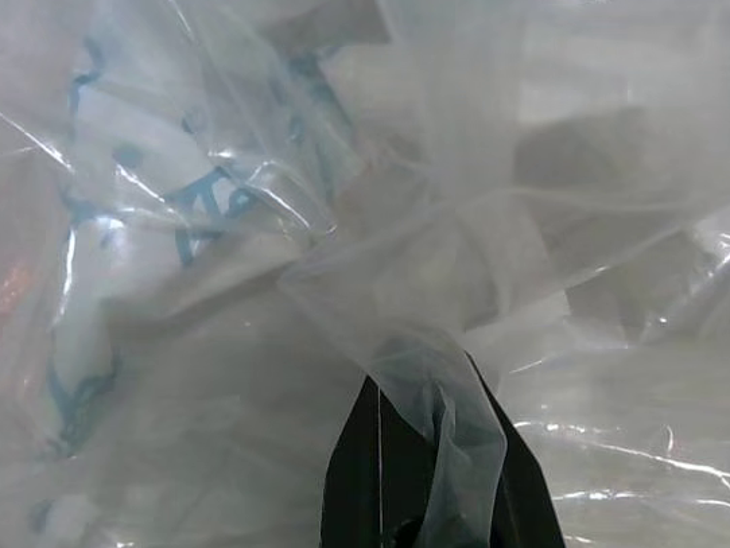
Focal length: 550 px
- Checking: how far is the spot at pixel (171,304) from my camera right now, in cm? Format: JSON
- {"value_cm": 11}
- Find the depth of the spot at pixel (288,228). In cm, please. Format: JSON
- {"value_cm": 11}
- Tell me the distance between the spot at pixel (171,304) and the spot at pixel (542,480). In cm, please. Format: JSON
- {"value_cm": 8}
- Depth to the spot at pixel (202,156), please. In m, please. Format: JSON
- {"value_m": 0.11}
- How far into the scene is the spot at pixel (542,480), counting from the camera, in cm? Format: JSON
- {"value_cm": 7}
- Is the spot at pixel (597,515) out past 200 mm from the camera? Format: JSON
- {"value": false}
